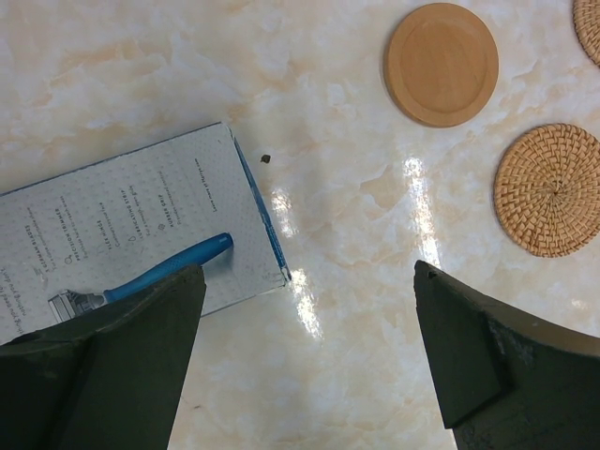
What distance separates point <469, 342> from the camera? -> 9.5 cm
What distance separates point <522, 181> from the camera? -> 29.0 cm
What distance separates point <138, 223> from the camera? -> 22.4 cm
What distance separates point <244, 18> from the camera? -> 25.5 cm
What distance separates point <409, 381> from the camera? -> 29.6 cm
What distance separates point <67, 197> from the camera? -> 21.8 cm
